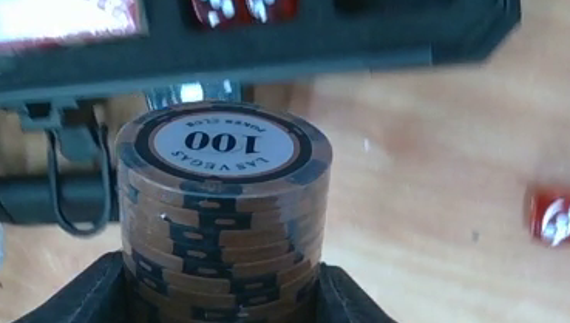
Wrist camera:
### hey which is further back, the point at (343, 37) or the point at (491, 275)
The point at (491, 275) is farther.

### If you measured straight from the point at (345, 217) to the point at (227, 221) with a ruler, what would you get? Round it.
Around 17 centimeters.

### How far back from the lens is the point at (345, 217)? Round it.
Depth: 28 centimeters.

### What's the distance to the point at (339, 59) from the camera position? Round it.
22 centimeters, roughly.

